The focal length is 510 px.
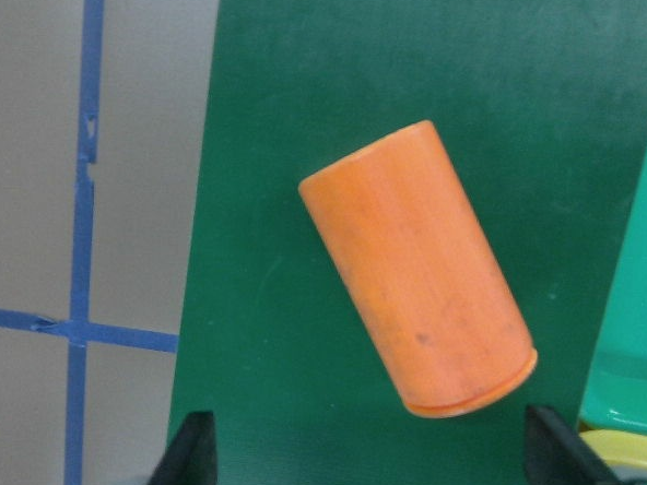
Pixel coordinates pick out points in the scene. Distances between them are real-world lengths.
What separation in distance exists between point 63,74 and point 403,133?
18.9cm

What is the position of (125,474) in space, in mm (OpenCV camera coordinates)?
(-109, 127, 281)

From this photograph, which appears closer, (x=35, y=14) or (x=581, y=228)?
(x=581, y=228)

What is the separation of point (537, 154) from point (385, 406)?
0.10m

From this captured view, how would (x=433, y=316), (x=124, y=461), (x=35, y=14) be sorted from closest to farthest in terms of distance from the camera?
(x=433, y=316)
(x=35, y=14)
(x=124, y=461)

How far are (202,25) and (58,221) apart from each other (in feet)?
0.40

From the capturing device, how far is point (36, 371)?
0.28 metres

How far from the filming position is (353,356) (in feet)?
0.61

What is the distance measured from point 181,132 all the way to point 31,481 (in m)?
0.21

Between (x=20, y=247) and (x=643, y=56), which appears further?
(x=20, y=247)

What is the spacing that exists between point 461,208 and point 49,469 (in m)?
0.27

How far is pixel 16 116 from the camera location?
10.01 inches

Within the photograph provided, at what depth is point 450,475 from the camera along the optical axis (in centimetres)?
18.9

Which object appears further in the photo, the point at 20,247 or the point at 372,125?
the point at 20,247

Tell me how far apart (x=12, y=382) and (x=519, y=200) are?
27.4 centimetres

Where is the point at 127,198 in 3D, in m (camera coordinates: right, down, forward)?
(-0.098, -0.022, 0.256)

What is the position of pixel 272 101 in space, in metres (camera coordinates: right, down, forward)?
(-0.017, -0.049, 0.174)

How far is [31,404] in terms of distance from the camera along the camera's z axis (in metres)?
0.28

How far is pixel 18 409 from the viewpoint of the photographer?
280 mm

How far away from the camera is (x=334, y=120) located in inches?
6.83

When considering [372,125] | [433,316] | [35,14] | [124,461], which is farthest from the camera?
[124,461]

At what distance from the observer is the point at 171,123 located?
24.8 cm

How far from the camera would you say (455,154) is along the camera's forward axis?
6.76 inches
